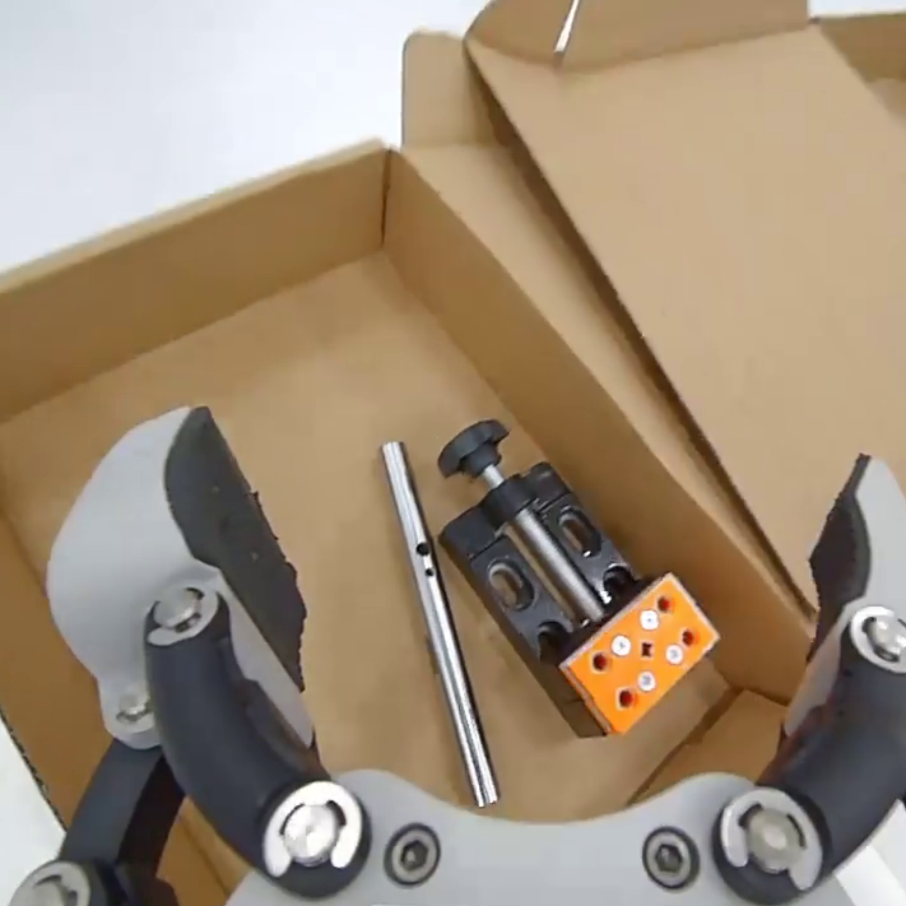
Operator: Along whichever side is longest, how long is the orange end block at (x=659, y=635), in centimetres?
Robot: close to 6 centimetres
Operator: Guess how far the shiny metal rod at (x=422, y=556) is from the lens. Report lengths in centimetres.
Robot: It's about 26 centimetres away.
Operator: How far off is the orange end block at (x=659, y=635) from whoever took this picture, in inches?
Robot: About 9 inches.
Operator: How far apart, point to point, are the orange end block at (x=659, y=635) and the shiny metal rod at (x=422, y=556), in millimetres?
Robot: My estimate is 102 millimetres.
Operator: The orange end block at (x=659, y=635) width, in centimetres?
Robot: The orange end block at (x=659, y=635): about 3 centimetres.
